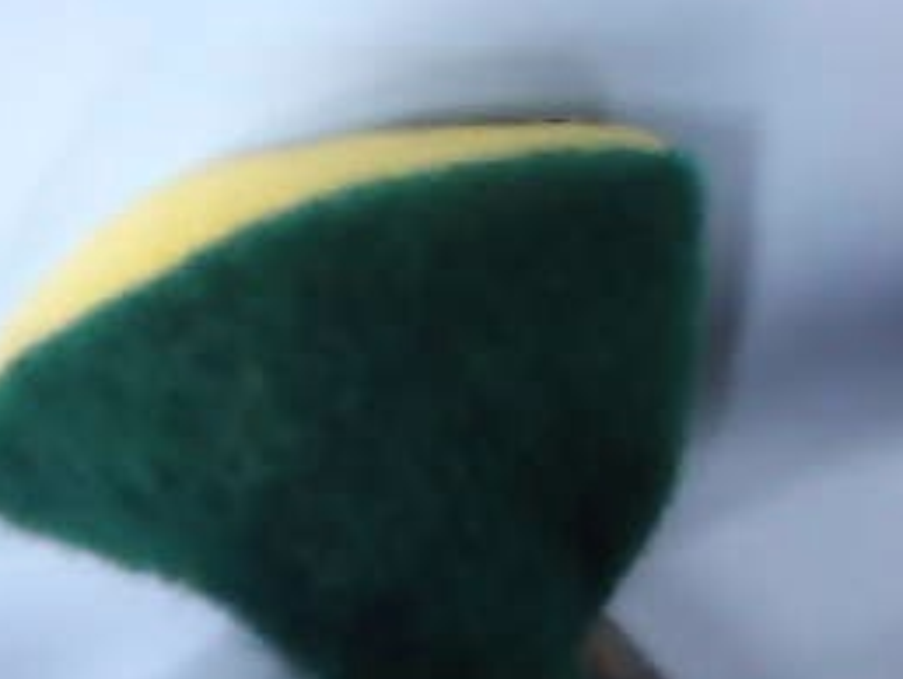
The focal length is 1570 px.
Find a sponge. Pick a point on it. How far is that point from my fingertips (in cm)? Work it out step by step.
Where the fingertips would meet: pixel (513, 653), depth ≈ 13.4 cm
Sponge: pixel (358, 386), depth ≈ 11.2 cm
Forward = object depth − fingertip depth = 11.2 − 13.4 = -2.2 cm
Right of the fingertips ≈ -1.1 cm
Down from the fingertips ≈ -2.3 cm
Total distance = √(forward² + right² + down²) = √((-2.2)² + (-1.1)² + (-2.3)²) = 3.4 cm
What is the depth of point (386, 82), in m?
0.137
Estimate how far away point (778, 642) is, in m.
0.165
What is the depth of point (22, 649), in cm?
16.1
